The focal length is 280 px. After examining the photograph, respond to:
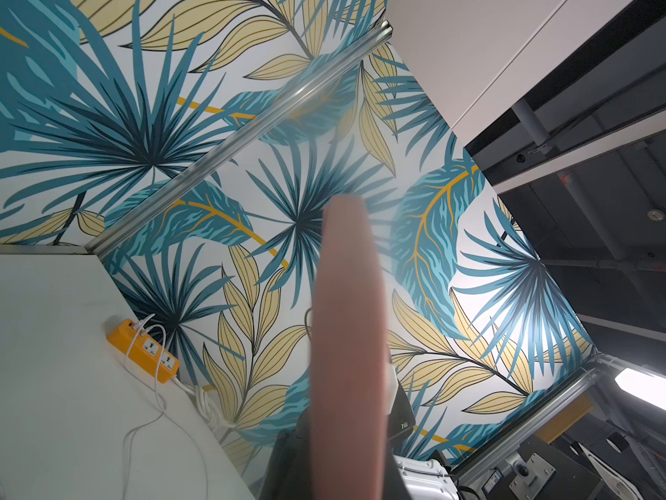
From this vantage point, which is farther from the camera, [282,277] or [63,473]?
[282,277]

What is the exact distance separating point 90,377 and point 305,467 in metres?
0.664

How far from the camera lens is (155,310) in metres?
0.771

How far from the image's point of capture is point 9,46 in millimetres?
333

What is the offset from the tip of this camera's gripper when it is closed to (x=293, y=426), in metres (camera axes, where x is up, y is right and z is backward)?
(-0.393, -0.108, -0.664)

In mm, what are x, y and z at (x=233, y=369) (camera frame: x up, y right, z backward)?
(-300, -265, -764)

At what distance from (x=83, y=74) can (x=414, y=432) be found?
37.96 inches

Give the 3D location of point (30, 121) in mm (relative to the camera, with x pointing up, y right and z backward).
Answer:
(171, -431, -413)

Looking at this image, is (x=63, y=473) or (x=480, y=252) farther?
(x=480, y=252)

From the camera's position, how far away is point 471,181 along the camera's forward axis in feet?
2.444

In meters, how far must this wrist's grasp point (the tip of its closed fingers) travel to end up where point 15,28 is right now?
0.509

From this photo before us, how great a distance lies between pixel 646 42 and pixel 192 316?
266.8cm

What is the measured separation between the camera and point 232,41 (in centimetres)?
51.4

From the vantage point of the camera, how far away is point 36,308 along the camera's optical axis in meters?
0.525

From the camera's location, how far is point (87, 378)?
526 mm

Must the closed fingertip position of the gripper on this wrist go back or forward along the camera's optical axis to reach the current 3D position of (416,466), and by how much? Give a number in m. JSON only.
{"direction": "forward", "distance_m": 0.341}

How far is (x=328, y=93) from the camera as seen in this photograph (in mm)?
770

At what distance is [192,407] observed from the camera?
703 mm

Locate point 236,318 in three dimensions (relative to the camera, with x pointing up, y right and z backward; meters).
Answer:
(-0.172, -0.258, -0.763)

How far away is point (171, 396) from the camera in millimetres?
665

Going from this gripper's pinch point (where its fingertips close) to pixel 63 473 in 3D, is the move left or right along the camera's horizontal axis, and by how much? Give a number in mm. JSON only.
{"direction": "left", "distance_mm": 391}

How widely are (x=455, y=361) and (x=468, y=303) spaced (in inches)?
6.03

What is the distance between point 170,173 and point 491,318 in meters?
0.912

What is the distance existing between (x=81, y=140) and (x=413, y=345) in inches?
31.85

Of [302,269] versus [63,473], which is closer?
[63,473]
